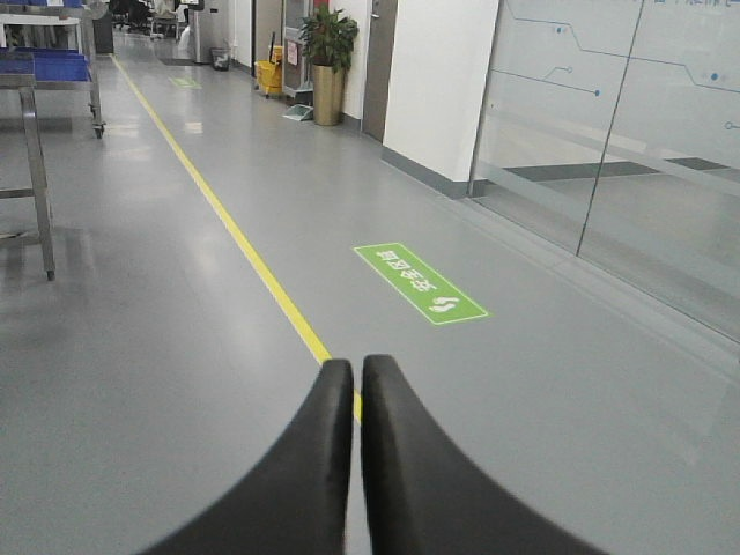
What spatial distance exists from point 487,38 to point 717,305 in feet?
6.090

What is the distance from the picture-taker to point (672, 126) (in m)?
2.393

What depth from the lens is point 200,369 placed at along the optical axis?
5.752 ft

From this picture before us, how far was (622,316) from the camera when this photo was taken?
235.3 cm

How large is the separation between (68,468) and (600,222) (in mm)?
2417

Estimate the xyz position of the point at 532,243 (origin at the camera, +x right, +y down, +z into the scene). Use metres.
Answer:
(0.920, -0.054, 3.025)

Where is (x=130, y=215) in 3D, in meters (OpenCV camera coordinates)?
(-1.134, -0.189, 2.848)

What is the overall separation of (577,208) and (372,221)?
3.426 ft

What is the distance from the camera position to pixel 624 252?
2.670m

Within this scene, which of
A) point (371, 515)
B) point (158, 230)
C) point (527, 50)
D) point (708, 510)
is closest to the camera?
point (371, 515)

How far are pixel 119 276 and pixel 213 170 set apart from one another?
1.571 m

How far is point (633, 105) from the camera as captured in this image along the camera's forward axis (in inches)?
100.22

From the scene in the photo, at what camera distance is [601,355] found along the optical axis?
2.049 metres

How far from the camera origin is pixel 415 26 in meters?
3.749

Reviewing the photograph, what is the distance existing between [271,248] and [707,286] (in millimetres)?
1853

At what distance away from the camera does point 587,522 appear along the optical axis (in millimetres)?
1355

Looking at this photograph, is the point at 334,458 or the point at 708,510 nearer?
the point at 334,458

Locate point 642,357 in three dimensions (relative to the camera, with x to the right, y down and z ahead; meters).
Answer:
(1.014, 0.372, 2.058)

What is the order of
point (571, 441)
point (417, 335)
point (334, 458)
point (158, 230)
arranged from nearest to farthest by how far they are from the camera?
point (334, 458) → point (571, 441) → point (417, 335) → point (158, 230)

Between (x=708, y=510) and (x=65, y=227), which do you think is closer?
(x=708, y=510)

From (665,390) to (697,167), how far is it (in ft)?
3.206

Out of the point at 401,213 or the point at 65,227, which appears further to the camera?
the point at 401,213

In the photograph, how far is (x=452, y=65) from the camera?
3.460m
